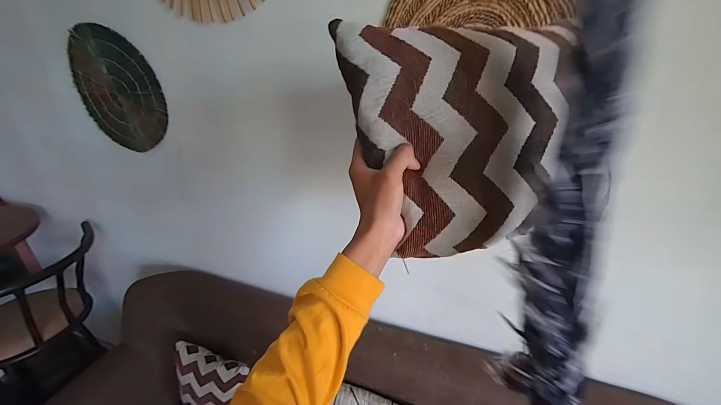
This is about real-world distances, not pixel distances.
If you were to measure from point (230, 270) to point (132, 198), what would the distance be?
71.7 centimetres

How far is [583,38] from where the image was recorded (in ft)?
0.781

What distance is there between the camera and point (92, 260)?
118.3 centimetres

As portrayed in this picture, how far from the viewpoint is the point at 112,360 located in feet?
3.503

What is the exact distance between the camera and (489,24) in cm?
55.2

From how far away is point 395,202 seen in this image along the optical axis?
334 mm

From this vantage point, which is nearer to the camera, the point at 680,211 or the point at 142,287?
the point at 680,211

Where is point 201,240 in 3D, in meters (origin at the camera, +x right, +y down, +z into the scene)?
(-0.781, 0.188, 1.515)

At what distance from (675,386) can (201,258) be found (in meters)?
1.840

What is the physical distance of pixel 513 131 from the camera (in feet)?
1.059

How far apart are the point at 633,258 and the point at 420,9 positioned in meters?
0.812

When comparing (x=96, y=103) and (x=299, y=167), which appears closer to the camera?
(x=96, y=103)

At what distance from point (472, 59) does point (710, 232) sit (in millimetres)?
784

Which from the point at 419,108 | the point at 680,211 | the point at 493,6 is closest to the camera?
the point at 419,108

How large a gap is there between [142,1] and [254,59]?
0.368 metres

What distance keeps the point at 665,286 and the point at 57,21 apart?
1.714 meters

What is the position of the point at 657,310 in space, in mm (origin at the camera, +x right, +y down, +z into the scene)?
(760, 277, 790)

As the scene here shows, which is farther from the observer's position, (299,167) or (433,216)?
(299,167)

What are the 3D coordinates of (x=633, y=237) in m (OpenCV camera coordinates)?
(0.701, 0.091, 0.792)

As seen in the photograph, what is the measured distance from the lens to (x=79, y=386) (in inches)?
40.49

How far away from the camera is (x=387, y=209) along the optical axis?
0.333m

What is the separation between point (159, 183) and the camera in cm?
120.1

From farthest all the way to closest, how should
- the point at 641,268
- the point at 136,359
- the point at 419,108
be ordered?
the point at 136,359 → the point at 641,268 → the point at 419,108
